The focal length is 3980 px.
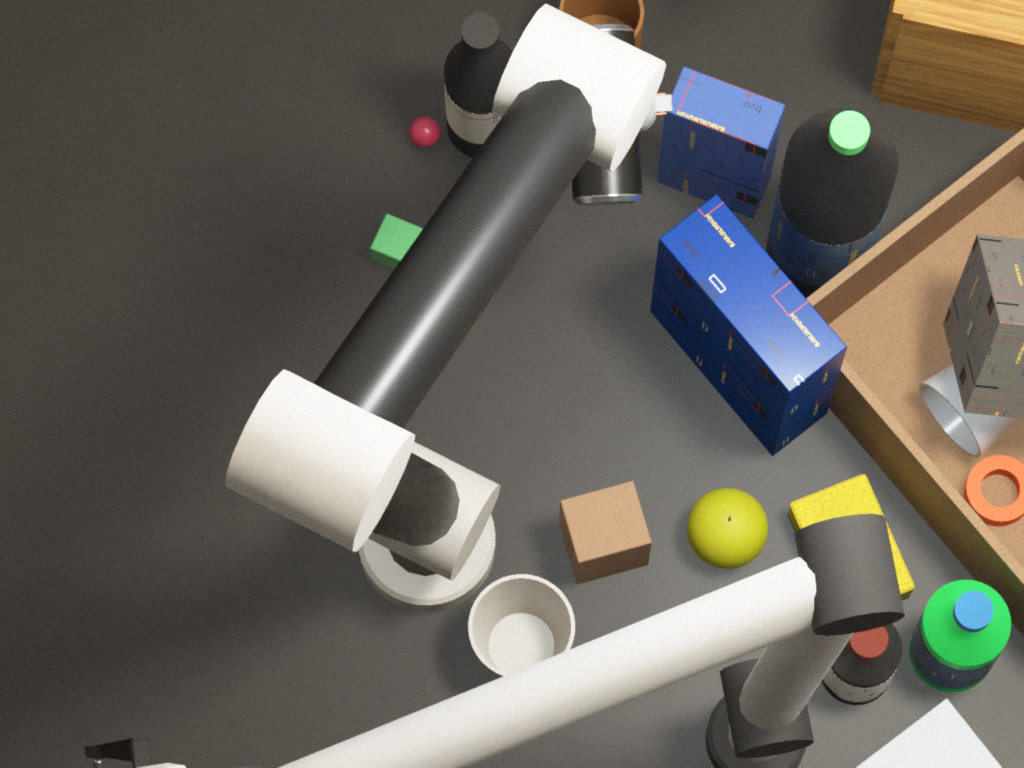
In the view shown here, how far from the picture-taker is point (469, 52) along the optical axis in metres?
3.130

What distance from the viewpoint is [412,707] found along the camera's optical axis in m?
3.212

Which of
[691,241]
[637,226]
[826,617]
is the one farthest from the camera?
[637,226]

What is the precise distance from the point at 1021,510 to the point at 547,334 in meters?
0.415

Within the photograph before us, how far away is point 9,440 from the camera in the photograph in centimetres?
327.0

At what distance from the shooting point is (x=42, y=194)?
332.5 cm

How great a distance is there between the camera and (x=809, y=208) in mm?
3084

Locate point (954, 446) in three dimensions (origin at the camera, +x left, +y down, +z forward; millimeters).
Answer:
(-363, 51, 3265)

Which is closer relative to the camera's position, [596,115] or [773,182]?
[596,115]

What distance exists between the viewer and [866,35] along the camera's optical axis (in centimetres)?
336.1

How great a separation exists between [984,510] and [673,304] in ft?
1.000

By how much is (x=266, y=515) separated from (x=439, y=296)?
69.9 cm

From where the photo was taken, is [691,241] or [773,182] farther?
[773,182]

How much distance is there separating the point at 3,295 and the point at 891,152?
29.82 inches

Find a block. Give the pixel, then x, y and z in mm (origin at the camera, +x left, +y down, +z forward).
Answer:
(393, 240), at (98, -118, 3280)

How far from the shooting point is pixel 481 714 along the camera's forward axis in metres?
2.642

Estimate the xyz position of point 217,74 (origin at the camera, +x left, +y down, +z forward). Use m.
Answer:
(0.248, -0.261, 3.352)

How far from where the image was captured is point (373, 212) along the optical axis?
332.1 cm

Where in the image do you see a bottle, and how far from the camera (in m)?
(959, 635), 3.087 m
